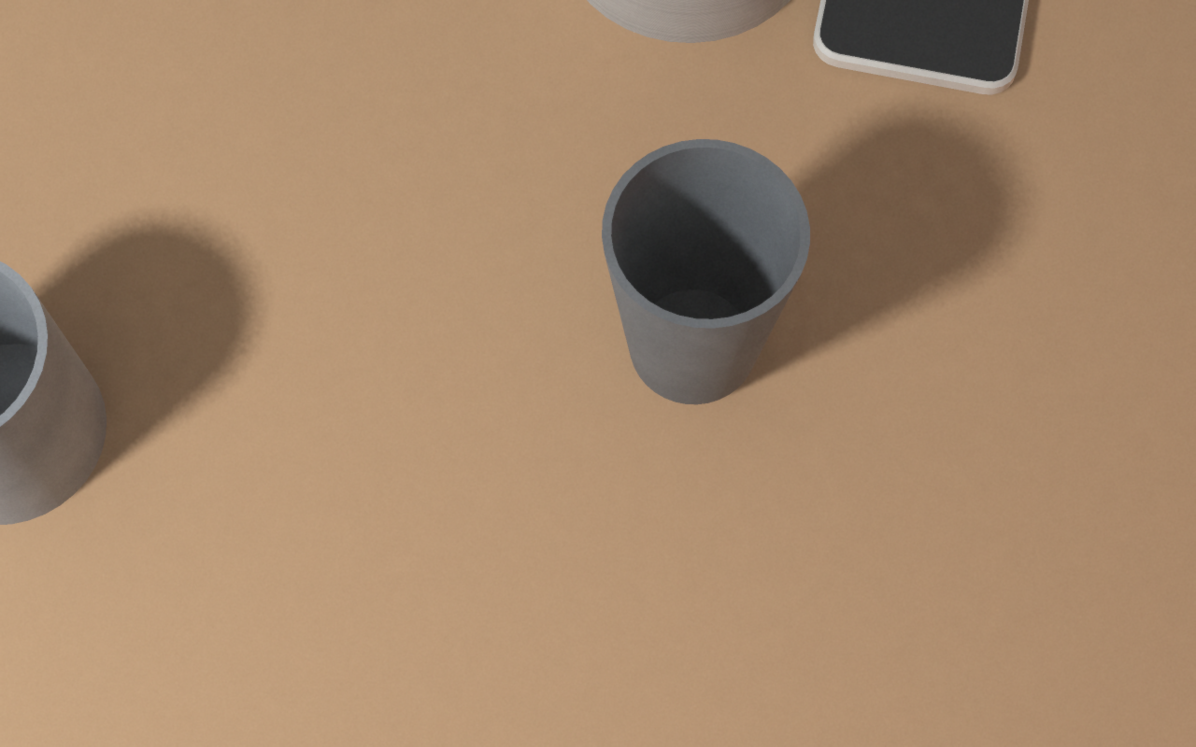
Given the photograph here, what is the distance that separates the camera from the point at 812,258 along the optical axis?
71.4cm

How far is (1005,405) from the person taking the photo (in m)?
0.693

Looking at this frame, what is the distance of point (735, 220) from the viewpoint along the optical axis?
657mm

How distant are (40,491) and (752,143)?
0.285m

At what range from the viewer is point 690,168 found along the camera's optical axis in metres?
0.633

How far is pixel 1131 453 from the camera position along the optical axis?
686 millimetres

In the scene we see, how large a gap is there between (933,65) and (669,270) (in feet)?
0.444

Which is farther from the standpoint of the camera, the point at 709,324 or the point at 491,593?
the point at 491,593

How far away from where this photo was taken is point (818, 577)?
0.671 metres

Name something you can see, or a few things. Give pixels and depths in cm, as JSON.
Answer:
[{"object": "cup", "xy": [702, 263], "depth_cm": 68.8}]

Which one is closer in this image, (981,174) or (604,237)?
(604,237)

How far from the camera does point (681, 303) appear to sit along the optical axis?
703 mm

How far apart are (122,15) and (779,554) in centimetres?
32.6

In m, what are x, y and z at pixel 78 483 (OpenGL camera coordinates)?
(-0.181, -0.038, -0.679)

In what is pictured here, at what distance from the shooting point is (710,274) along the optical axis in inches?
27.29

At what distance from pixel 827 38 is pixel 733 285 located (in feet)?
0.368

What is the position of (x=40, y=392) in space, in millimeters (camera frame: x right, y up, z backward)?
(-176, -6, -618)

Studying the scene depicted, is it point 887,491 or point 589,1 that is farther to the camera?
point 589,1
